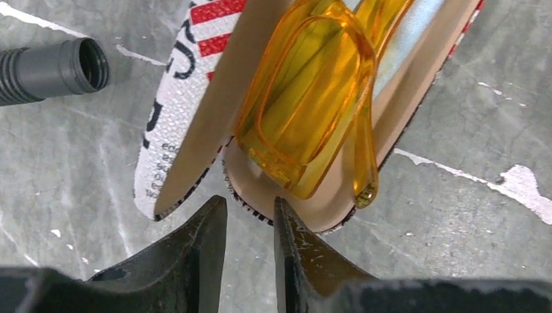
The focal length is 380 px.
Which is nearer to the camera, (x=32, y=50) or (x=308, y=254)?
(x=308, y=254)

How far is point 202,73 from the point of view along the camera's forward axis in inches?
3.68

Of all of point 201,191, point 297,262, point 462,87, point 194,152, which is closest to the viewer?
point 297,262

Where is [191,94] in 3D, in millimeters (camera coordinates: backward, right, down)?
(-95, -21, -15)

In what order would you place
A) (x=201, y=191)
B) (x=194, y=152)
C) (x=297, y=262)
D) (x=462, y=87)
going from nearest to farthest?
(x=297, y=262), (x=194, y=152), (x=462, y=87), (x=201, y=191)

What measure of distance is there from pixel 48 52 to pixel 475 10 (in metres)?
0.168

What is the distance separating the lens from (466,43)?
0.156 metres

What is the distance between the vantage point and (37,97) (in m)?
0.171

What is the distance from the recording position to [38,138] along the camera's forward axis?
0.191 metres

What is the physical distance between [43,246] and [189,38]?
16.6 centimetres

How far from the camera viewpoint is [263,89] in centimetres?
13.8

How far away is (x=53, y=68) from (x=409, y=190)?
0.530 feet

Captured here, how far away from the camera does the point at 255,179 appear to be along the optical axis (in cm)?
16.0

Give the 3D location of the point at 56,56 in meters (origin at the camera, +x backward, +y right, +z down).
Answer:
(-0.160, -0.094, -0.043)

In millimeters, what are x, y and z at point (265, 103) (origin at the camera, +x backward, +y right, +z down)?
(-142, -4, -20)

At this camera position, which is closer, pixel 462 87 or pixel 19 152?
pixel 462 87

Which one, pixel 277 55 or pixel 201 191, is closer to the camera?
pixel 277 55

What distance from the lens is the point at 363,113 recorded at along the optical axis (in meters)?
0.139

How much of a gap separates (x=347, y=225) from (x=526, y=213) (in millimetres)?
73

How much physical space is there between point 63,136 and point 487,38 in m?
0.198

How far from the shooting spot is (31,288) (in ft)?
0.106

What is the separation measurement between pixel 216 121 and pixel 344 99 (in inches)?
1.89

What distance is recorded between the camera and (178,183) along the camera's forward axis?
11.6 cm
